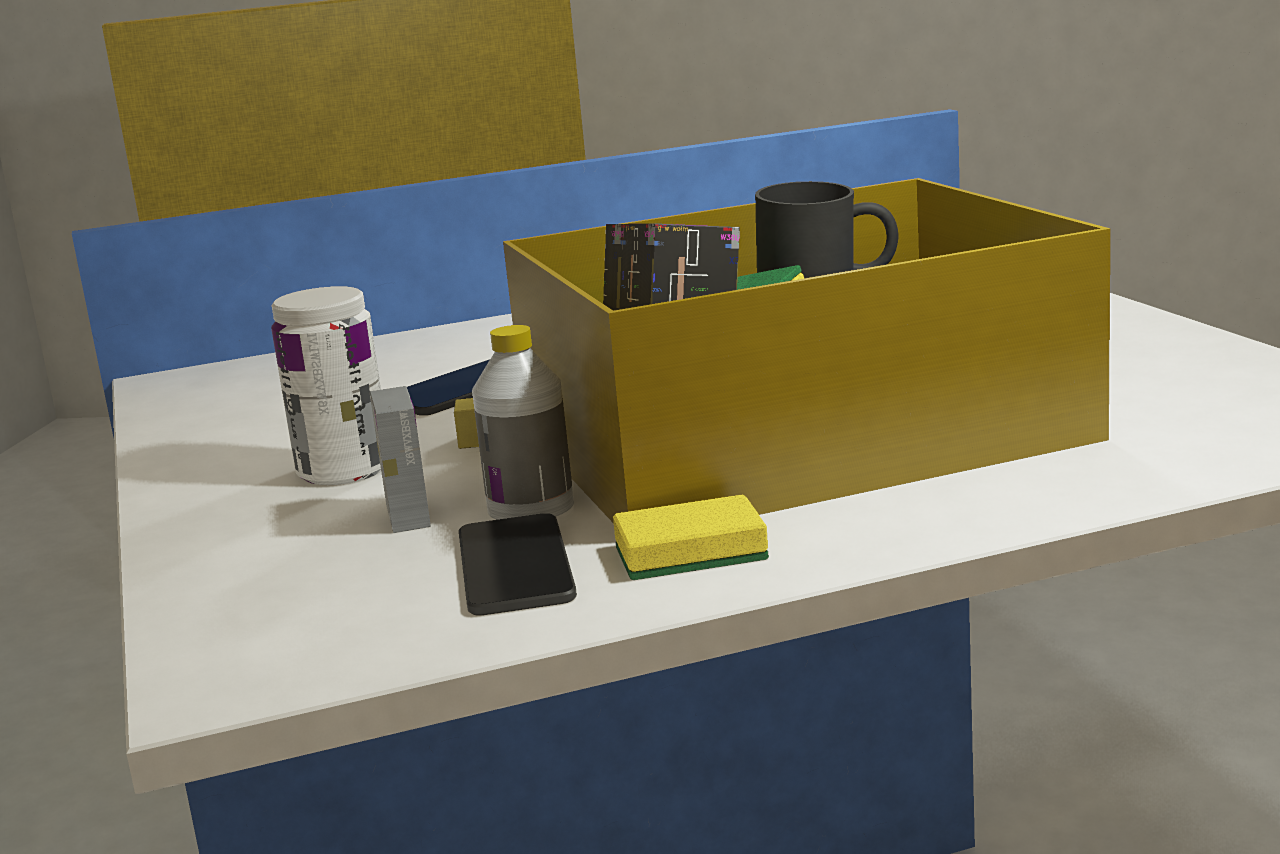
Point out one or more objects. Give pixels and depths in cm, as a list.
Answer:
- box (400, 459): 116.0 cm
- sponge (690, 537): 105.2 cm

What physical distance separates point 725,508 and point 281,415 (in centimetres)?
57.3

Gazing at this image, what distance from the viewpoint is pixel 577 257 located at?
135.8 centimetres

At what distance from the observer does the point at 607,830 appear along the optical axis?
2.035 metres

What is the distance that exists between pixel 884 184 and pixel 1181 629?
1.684 metres

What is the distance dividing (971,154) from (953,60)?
0.247 metres

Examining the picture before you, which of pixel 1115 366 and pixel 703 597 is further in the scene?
pixel 1115 366

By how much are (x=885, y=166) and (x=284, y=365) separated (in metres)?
0.907

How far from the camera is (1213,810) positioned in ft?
7.467

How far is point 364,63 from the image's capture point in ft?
9.645

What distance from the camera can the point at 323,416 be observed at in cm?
126.6

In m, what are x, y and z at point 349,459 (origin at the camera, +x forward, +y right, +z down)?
(1.281, -0.239, 0.027)

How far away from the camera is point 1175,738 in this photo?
247.1 centimetres

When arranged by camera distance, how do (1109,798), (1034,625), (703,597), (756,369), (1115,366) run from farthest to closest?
(1034,625), (1109,798), (1115,366), (756,369), (703,597)

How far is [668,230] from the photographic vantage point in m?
1.110

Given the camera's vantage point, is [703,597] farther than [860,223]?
No

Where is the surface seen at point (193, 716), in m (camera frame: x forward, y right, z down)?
(0.924, -0.265, 0.172)

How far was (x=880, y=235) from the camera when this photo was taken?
1.447 m
